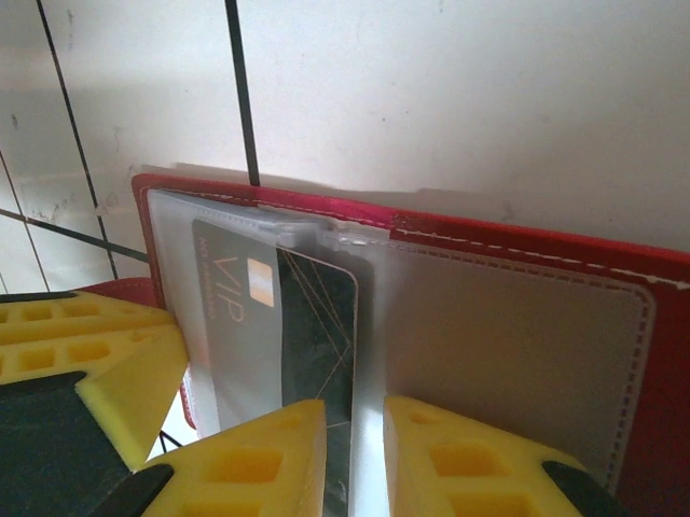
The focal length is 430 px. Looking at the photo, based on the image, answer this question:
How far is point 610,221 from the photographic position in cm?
6.4

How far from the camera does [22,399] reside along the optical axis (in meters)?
0.10

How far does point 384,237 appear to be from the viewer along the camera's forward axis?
0.276ft

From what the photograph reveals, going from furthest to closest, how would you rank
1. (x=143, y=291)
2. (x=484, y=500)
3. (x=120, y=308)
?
(x=143, y=291)
(x=120, y=308)
(x=484, y=500)

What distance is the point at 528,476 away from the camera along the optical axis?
0.06m

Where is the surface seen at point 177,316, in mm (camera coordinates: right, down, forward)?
(-55, 17, 140)

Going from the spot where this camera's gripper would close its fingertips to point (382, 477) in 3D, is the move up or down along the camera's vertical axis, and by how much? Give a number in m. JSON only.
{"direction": "down", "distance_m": 0.017}

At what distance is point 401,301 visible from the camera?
8.5 cm

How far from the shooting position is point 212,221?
10.9 centimetres

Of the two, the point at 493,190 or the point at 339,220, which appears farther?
the point at 339,220

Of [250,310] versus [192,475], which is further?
[250,310]

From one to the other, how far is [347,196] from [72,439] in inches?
3.61

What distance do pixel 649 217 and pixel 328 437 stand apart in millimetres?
83

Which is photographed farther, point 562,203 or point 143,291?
point 143,291

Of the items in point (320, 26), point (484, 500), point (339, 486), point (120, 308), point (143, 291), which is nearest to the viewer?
point (484, 500)

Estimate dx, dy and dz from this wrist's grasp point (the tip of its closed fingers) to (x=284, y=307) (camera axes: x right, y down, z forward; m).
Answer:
(-0.016, -0.024, 0.008)

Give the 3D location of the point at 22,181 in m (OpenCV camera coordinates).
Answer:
(-0.166, -0.042, 0.217)

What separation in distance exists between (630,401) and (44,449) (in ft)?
0.41

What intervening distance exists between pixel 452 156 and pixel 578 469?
0.05 meters

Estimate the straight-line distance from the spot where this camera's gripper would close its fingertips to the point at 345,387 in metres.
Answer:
0.008

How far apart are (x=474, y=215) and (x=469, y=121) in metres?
0.02

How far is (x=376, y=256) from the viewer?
3.34 inches

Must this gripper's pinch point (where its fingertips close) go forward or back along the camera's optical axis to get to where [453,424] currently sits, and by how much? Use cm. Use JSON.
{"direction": "back", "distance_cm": 1.8}

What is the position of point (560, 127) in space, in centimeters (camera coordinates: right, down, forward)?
(3.2, -2.0, 6.4)

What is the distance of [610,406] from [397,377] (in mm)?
39

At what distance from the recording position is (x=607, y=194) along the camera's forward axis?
6.3 cm

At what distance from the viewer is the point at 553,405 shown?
0.238 feet
